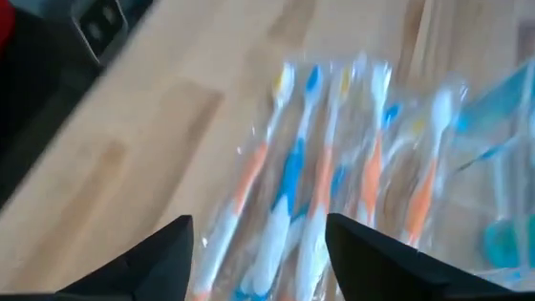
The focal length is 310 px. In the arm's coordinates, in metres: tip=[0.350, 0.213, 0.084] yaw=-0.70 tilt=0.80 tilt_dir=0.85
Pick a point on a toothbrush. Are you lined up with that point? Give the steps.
Toothbrush: pixel (224, 230)
Going straight down, the gripper lands at: (251, 260)
Gap right in the picture: about -0.016 m
Gap up in the picture: about 0.017 m
Picture right, in the arm's axes = (cos(yaw), sin(yaw)) = (cos(-0.70), sin(-0.70)) = (0.765, -0.644)
Picture up, in the arm's axes = (-sin(yaw), cos(yaw)) = (0.644, 0.765)
Move = gap right * picture right + gap up * picture up = -0.016 * (0.765, -0.644) + 0.017 * (0.644, 0.765) = (-0.001, 0.023) m
New position = tip + move = (0.350, 0.213) + (-0.001, 0.023) = (0.349, 0.236) m
Length of the move = sqrt((-0.001)^2 + 0.023^2) = 0.023 m
Lined up (within 0.02 m)? 0.023 >= 0.02, so no
